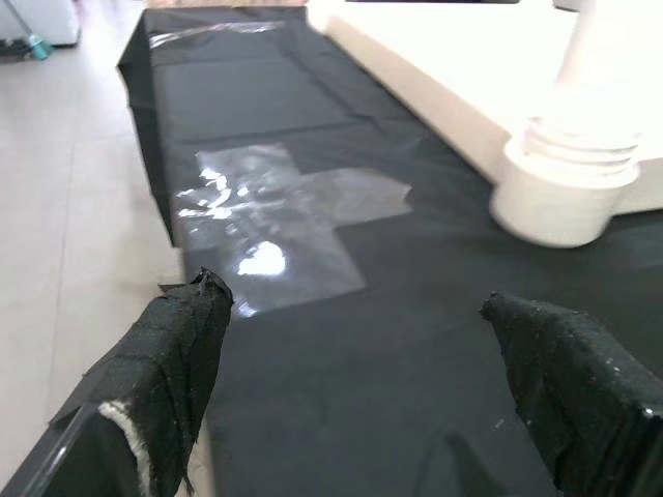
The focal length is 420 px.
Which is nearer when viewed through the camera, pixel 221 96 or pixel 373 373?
pixel 373 373

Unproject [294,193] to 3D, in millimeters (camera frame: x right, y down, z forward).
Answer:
(-29, -39, 296)

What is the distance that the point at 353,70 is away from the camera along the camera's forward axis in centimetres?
53.0

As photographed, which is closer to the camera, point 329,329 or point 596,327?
point 596,327

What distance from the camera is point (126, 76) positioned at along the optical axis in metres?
0.79

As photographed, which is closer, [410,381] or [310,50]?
[410,381]

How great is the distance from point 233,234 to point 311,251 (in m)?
0.05

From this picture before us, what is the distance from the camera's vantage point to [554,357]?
0.08 metres

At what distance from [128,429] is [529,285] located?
0.740 feet

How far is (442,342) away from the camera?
20.2 cm

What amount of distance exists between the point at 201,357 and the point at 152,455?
21mm

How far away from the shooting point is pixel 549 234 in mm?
259

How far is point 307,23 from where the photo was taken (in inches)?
28.59

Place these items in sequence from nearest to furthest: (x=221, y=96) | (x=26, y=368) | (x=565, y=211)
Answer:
1. (x=565, y=211)
2. (x=221, y=96)
3. (x=26, y=368)

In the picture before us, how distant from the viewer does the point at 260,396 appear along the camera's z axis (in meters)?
0.17

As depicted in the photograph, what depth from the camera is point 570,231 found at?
0.26m

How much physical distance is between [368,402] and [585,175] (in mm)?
173

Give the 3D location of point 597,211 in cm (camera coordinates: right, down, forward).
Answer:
(15.3, -2.2, 24.6)

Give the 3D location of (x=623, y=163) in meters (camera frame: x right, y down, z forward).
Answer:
(0.158, -0.047, 0.231)

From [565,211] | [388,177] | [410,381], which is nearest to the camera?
[410,381]

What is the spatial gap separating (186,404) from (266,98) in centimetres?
40.8

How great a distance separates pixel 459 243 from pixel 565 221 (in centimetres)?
6.3

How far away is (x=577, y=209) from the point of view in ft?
0.80
